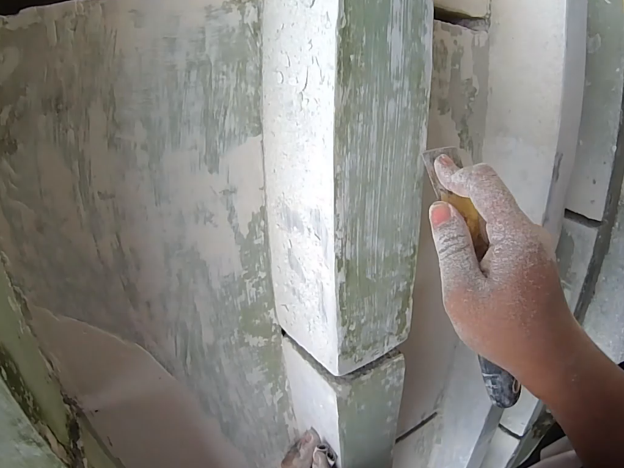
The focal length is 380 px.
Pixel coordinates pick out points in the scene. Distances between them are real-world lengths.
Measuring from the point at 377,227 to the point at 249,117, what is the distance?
0.115m

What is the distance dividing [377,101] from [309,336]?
17.7 centimetres

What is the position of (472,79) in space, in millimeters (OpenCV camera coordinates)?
(171, -170, 360)

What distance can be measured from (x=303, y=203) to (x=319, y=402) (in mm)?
181

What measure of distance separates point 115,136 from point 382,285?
0.200m

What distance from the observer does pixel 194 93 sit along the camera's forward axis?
22.3 cm

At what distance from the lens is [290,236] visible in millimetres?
261

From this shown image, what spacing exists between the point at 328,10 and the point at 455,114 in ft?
0.800

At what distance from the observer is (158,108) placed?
213 mm

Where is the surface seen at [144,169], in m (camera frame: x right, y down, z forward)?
(-0.109, -0.040, 0.222)

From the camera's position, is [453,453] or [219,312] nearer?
[219,312]

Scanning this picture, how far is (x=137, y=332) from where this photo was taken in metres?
0.254

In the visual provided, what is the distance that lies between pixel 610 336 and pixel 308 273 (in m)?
1.189

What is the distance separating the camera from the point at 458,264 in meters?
0.202

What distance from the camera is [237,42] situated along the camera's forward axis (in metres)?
0.223

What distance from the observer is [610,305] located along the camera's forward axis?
2.929 feet

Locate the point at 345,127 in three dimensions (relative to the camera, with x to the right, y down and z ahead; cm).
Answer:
(1.7, -5.6, 19.1)

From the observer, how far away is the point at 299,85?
205 millimetres

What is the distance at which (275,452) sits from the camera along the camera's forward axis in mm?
380
